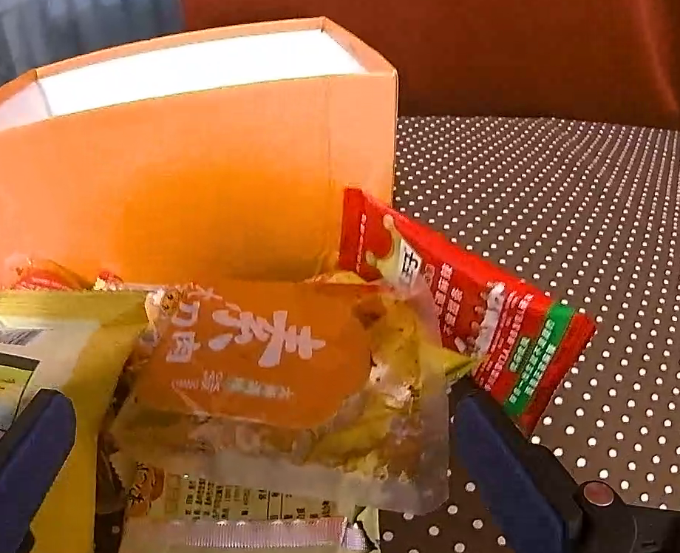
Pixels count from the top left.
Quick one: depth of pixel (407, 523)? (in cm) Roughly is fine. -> 15 cm
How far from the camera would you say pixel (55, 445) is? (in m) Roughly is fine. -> 0.08 m
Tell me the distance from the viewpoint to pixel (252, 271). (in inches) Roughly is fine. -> 9 in
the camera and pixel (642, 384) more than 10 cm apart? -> yes
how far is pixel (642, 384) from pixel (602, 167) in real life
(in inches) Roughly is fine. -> 10 in
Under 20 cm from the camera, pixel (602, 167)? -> no
